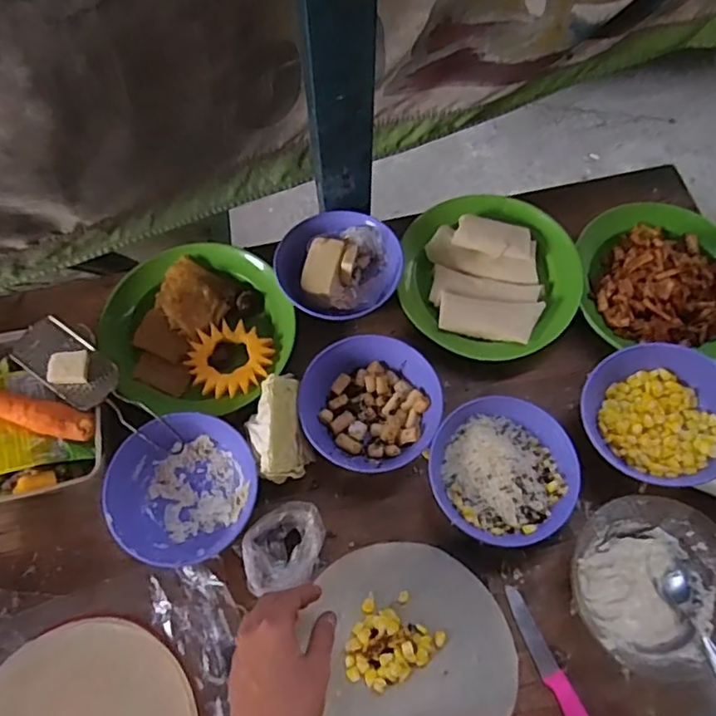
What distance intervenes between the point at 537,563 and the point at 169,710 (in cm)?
38.0

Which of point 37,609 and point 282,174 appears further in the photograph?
point 282,174

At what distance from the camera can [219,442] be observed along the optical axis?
2.144 feet

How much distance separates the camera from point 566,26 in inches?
38.76

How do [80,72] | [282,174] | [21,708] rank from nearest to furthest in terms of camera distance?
[21,708], [80,72], [282,174]

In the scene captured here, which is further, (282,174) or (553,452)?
(282,174)

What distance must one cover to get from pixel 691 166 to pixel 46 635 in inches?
98.94

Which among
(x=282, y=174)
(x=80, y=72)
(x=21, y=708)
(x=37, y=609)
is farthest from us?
(x=282, y=174)

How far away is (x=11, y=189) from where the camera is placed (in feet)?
2.55

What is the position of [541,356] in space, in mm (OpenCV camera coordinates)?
(216, -1, 716)

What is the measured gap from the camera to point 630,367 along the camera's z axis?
668 mm

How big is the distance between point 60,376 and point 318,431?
0.27m

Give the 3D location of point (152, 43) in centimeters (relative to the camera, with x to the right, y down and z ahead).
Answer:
(-24.5, -37.4, 72.3)

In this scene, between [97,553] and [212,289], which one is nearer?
[97,553]

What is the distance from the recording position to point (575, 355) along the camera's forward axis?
710mm

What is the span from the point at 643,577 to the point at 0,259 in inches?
39.15

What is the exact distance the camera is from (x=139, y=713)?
557 millimetres

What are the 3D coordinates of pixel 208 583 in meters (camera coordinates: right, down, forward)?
(-0.147, 0.223, 0.600)

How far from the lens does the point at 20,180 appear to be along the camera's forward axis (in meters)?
0.77

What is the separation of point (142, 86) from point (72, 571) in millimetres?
577

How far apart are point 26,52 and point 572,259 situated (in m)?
0.65

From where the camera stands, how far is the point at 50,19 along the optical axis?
2.012 ft

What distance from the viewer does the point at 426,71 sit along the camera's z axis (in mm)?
1030
